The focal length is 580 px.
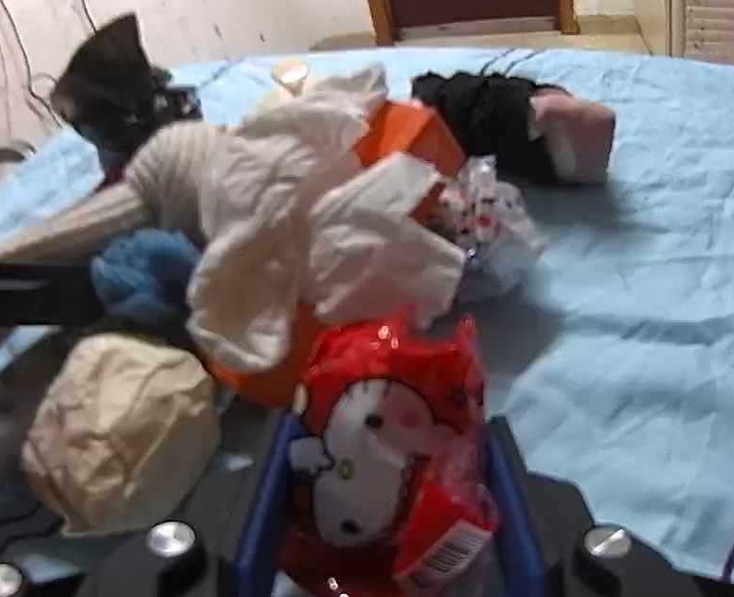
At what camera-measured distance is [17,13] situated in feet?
3.324

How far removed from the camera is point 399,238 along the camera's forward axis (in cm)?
13.2

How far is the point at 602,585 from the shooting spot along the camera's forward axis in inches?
2.71

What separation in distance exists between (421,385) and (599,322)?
0.076 meters

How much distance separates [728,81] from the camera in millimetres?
241

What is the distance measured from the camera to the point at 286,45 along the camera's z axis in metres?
2.305

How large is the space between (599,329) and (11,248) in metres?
0.189

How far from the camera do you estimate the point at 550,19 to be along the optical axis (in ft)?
7.465

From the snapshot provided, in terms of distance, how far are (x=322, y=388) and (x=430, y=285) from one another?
0.037 meters

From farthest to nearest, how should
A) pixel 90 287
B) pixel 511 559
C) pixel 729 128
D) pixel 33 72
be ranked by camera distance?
pixel 33 72 > pixel 729 128 > pixel 90 287 > pixel 511 559

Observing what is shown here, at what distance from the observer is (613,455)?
0.420 ft

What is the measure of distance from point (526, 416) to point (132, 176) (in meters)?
0.146

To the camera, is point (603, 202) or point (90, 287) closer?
point (90, 287)

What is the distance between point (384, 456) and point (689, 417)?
82mm

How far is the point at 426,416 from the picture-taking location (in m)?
0.107

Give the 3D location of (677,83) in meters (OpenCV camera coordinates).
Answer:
(0.153, -0.106, 0.245)

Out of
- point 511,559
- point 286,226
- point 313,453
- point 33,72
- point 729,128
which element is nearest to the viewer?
point 511,559

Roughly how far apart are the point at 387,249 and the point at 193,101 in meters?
0.147

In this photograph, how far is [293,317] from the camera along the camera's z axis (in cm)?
14.0

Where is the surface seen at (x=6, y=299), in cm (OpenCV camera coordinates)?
(-10.3, 0.1, 14.3)

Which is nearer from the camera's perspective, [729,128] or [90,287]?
[90,287]

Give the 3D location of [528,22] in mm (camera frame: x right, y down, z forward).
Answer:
(709, -1223, 2307)

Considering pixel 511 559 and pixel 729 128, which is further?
pixel 729 128
